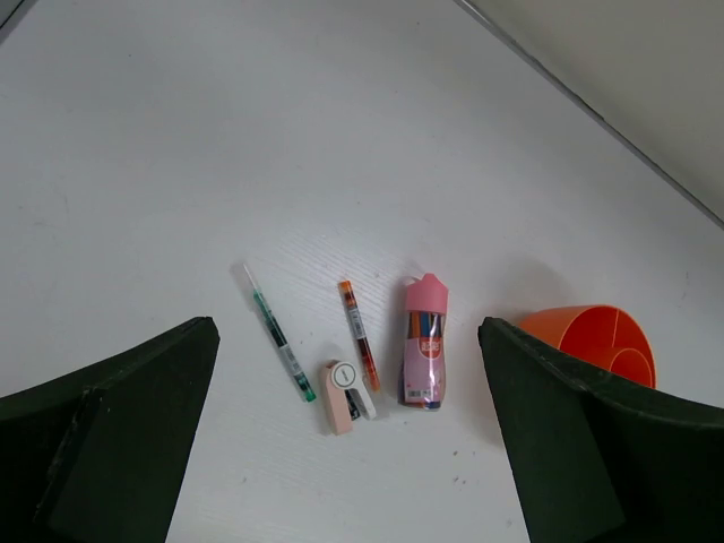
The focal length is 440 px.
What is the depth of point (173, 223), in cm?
38.1
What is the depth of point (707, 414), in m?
0.068
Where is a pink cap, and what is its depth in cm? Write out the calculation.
Location: (425, 293)
Edges: (408, 291), (447, 295)
Apparent size = sqrt((447 - 408)^2 + (295 - 291)^2) = 39 px
Real size ≈ 4.0 cm
Depth = focal length * real size / apparent size = 440 * 4.0 / 39 = 45.1 cm
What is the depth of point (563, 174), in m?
0.579
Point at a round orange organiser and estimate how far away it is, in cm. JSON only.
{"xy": [600, 334], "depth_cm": 46.4}
